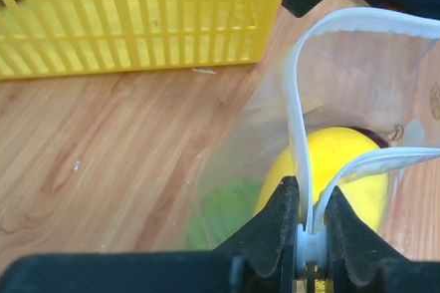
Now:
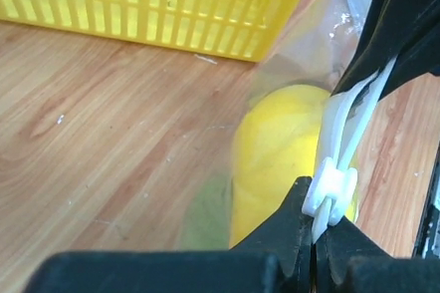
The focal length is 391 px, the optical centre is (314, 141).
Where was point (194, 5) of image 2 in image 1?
[178, 22]
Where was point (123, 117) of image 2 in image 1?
[136, 149]
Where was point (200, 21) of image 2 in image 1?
[188, 36]
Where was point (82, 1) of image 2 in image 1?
[68, 44]
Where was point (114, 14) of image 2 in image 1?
[103, 49]
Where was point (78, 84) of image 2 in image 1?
[85, 126]
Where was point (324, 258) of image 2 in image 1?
on the gripper
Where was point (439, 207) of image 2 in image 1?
out of view
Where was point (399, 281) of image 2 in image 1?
on the gripper
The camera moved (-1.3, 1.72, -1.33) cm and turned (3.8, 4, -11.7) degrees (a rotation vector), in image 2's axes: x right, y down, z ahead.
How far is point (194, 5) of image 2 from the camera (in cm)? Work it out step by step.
Match in image 1: (178, 22)
Lens distortion: small
Corrected for the turn = (178, 22) rotated by (-3.8, -4, 11.7) degrees = (175, 19)
Disparity in x = 175 − 194 = -19 px
Pixels from centre = 175 − 314 = -139 px
Depth = (focal length × move right − pixels from centre × move ahead) ÷ disparity = (391 × (-1.3) − (-139) × (-1.33)) ÷ (-19) = (-508.3 − 184.87) ÷ (-19) = -693.17 ÷ (-19) = 36.5 cm
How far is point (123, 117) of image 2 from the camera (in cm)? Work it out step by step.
Match in image 1: (136, 149)
Lens distortion: small
Corrected for the turn = (136, 149) rotated by (-3.8, -4, 11.7) degrees = (101, 135)
Disparity in x = 101 − 123 = -22 px
Pixels from centre = 101 − 314 = -213 px
Depth = (focal length × move right − pixels from centre × move ahead) ÷ disparity = (391 × (-1.3) − (-213) × (-1.33)) ÷ (-22) = (-508.3 − 283.29) ÷ (-22) = -791.59 ÷ (-22) = 36.0 cm
